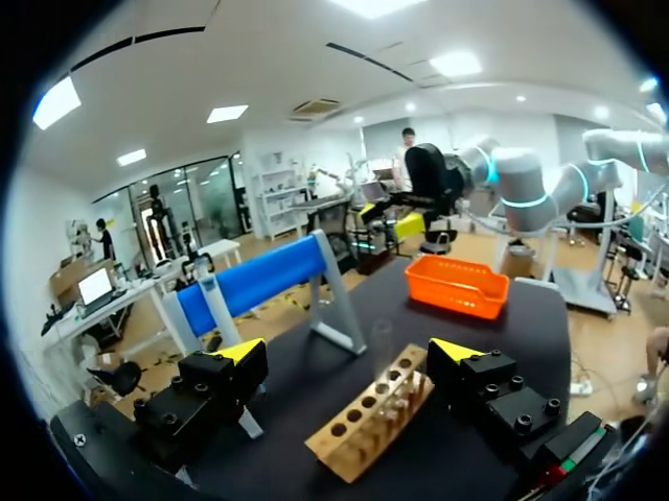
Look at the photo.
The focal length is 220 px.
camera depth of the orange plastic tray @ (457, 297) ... 52 centimeters
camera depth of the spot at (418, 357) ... 33 centimeters
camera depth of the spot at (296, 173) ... 481 centimeters
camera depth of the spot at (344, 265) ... 162 centimeters
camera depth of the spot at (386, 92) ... 311 centimeters
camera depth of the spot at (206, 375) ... 6 centimeters
